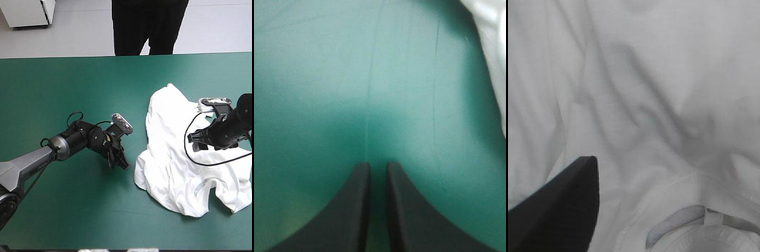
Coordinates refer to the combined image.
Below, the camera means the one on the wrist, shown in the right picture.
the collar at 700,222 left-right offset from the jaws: Right 0.5 inches.
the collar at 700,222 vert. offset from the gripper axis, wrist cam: Down 3.6 inches.
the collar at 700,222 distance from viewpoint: 9.2 inches.
